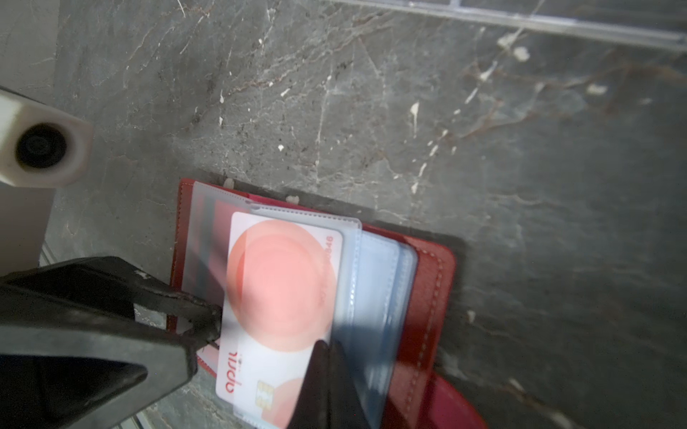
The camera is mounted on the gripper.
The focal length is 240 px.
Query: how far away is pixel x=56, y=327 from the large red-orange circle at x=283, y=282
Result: 76mm
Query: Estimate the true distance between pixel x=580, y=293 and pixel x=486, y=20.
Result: 81mm
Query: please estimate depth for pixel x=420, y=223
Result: 87mm
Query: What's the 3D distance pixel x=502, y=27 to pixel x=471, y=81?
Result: 16mm
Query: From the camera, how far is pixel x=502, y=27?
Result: 75mm
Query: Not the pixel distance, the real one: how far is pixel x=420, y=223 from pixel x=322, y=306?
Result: 48mm
